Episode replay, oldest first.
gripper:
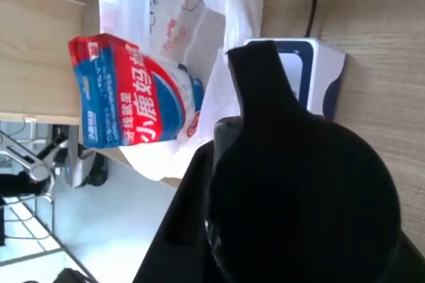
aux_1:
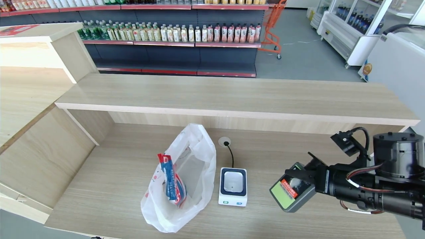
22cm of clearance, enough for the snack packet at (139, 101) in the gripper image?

Yes.

